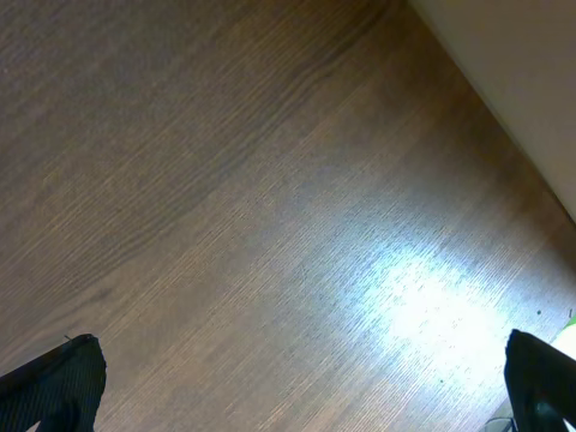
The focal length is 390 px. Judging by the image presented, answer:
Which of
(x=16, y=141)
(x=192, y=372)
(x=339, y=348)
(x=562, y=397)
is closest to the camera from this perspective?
(x=562, y=397)

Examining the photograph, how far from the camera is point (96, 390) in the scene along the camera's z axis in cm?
8.4

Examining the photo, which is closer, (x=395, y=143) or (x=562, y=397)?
(x=562, y=397)

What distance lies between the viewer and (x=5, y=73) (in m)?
0.296

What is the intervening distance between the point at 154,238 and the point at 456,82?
326 mm

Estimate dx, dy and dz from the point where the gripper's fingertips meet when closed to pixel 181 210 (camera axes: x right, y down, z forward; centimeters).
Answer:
(-9.1, -3.9, 23.8)

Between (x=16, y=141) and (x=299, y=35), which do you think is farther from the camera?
(x=299, y=35)

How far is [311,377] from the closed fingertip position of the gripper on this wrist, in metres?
0.301

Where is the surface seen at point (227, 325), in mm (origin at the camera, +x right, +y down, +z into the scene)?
(-54, 98, 348)

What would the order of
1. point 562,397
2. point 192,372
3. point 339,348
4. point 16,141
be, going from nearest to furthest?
point 562,397
point 16,141
point 192,372
point 339,348

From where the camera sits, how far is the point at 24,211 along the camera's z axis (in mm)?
305

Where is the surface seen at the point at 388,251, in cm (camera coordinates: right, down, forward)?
(9.8, 3.4, 38.0)

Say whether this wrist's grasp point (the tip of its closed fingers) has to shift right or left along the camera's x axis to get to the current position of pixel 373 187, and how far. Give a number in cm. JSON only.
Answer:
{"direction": "right", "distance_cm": 8.2}

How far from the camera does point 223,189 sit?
0.340 metres

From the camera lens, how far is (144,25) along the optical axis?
0.316 m

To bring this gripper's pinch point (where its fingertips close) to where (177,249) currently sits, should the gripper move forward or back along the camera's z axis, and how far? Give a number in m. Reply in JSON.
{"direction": "forward", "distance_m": 0.239}

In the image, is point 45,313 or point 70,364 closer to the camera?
point 70,364

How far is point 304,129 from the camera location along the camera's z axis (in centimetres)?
35.3

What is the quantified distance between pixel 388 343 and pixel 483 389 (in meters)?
0.129

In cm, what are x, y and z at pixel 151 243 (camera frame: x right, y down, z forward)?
(-11.5, 2.3, 32.9)

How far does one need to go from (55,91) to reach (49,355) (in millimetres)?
292

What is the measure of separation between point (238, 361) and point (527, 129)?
1.169ft

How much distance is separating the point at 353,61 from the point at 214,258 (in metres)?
0.221

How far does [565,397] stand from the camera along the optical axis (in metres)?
0.070

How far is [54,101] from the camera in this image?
30.5 cm

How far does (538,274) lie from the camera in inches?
16.73

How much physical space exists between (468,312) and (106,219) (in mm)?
364
